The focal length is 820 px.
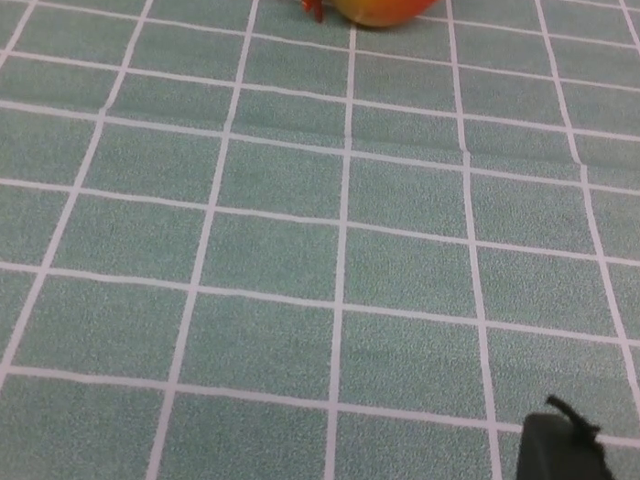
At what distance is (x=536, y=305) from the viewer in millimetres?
290

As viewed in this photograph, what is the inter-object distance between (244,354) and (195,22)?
0.193 m

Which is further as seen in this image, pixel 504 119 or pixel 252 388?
pixel 504 119

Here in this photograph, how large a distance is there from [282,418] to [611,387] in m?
0.109

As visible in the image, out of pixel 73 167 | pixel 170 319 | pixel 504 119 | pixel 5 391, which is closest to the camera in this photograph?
pixel 5 391

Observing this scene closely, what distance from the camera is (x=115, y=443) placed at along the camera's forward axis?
0.229 m

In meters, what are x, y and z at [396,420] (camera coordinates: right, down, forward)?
(0.023, 0.054, 0.248)

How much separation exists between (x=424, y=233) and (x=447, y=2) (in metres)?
0.178

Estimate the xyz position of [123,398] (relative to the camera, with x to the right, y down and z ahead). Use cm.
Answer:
(-5.7, 4.6, 23.9)

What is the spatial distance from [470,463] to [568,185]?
14.5cm

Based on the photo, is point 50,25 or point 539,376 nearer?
point 539,376

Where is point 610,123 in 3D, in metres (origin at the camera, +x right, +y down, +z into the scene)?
(0.130, -0.052, 0.376)

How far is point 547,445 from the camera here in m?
0.103

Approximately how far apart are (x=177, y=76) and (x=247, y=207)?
8.6 cm

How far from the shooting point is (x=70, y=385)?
0.240 m

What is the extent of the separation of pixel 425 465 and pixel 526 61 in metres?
0.236

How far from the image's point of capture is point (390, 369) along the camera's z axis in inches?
10.26

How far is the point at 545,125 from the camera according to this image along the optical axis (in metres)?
0.369

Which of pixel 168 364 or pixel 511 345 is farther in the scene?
pixel 511 345

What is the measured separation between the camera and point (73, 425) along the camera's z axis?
9.10 inches

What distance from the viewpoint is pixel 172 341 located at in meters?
0.257

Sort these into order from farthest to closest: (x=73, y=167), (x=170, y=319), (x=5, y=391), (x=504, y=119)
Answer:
1. (x=504, y=119)
2. (x=73, y=167)
3. (x=170, y=319)
4. (x=5, y=391)

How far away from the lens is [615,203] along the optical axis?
0.336 meters
